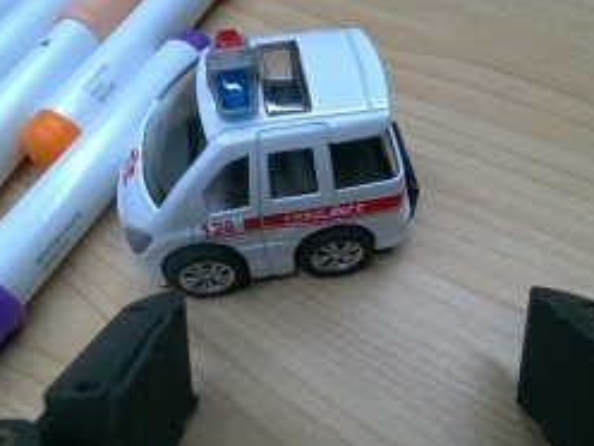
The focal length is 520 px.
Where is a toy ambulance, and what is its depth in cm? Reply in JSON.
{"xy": [267, 183], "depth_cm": 9.1}
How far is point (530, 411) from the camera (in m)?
0.096
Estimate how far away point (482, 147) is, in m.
0.138
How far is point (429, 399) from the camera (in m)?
0.103
